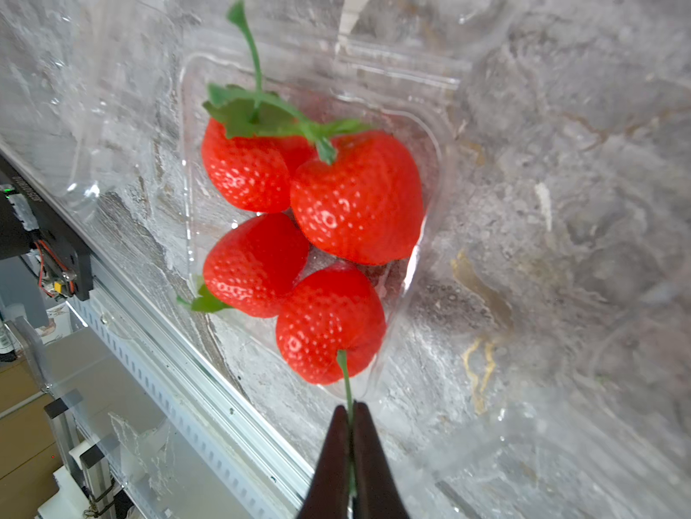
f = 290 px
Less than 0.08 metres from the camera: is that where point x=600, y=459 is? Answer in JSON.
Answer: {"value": false}
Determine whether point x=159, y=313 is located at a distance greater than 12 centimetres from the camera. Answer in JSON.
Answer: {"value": true}
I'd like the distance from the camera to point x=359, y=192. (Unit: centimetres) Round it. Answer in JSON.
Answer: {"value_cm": 8}
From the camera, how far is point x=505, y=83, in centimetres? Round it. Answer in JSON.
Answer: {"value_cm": 8}
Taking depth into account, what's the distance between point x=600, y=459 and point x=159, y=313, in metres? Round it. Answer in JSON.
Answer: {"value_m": 0.28}
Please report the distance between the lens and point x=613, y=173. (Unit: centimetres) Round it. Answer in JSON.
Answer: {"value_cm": 8}
